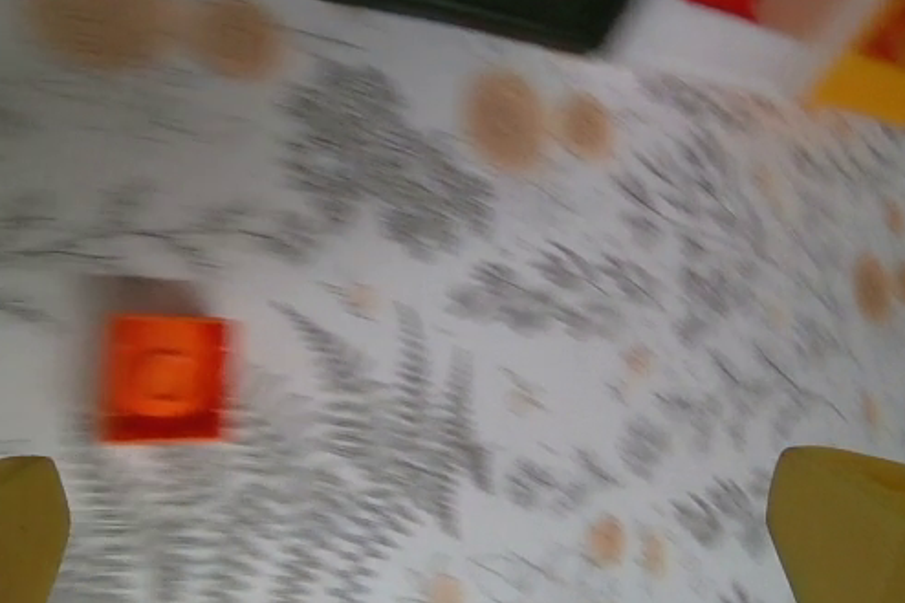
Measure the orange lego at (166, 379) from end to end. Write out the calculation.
Physical size ~ 3.1 cm
Opposite edges: (163, 441), (170, 317)
Apparent size = sqrt((170 - 163)**2 + (441 - 317)**2) = 124 px
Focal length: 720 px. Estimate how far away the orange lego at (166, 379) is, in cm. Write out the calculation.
Distance from the camera = focal length * physical size / apparent size = 720 * 3.1 / 124 = 18.0 cm
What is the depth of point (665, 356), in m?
0.299
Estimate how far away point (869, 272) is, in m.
0.393
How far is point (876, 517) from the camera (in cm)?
7.4
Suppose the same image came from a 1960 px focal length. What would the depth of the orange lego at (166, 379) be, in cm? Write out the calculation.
Distance from the camera = focal length * physical size / apparent size = 1960 * 3.1 / 124 = 49.0 cm
